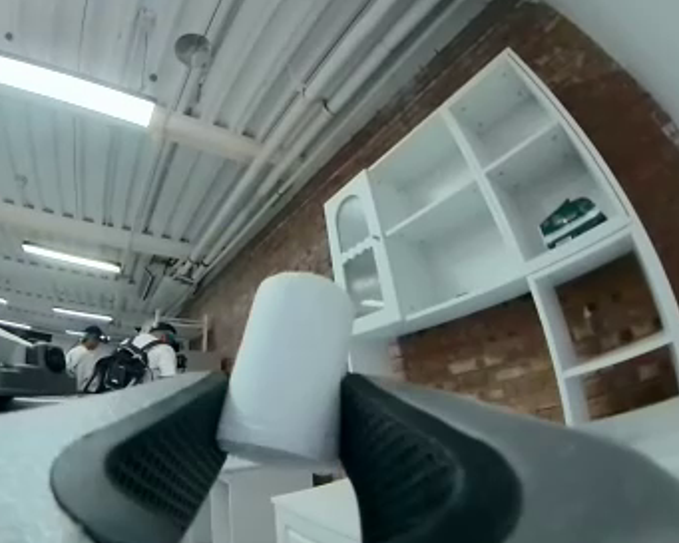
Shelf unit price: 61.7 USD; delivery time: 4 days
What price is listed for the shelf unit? 61.7 USD
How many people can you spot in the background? Two people
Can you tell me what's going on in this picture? A gripper with black ridged fingers holds a white cylinder in a room with a brick wall, a white shelving unit and a ceiling with pipes and strip lights, while people stand in the background.
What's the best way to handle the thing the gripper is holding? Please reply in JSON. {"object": "white cylinder", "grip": "hold it by its sides between both fingers", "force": "gentle but firm", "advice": "keep it steady and set it down slowly on a flat surface"}
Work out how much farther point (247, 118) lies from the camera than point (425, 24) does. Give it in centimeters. by 76 cm
